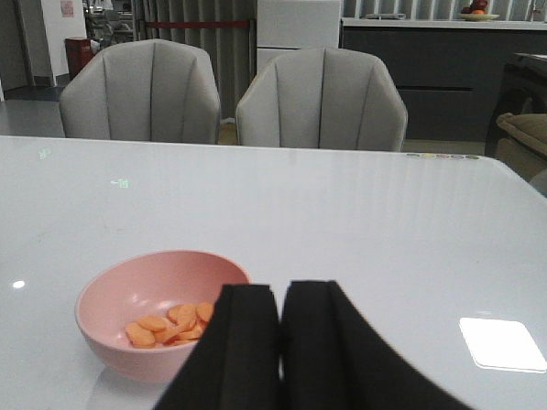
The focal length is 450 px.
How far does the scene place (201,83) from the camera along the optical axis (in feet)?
4.310

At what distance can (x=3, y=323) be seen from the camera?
0.411m

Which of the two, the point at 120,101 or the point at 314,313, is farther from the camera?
the point at 120,101

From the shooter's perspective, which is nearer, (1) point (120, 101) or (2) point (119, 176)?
(2) point (119, 176)

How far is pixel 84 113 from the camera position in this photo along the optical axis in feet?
4.406

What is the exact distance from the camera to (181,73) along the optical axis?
1.364m

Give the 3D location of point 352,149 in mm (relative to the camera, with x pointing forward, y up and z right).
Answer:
(1327, 163, 232)

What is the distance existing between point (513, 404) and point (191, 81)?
1.197 meters

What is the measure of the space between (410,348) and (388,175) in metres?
0.435

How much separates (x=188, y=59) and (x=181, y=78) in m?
0.064

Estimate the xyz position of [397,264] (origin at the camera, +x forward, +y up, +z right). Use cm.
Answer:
(51.9, -6.8, 14.1)

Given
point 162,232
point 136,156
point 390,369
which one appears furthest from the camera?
point 136,156

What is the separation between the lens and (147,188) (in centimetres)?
70.8

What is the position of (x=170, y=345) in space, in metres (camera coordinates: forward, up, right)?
(0.373, -0.115, -0.084)

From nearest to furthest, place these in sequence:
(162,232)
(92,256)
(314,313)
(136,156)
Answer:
(314,313), (92,256), (162,232), (136,156)

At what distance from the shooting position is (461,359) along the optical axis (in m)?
0.386

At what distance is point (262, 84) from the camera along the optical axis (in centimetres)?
129.3

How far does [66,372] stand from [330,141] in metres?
1.094

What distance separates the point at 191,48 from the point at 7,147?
0.701 metres

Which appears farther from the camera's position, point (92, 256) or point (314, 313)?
point (92, 256)

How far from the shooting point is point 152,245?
1.795ft

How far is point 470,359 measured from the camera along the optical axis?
38.7cm

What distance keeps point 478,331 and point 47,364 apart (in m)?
0.372
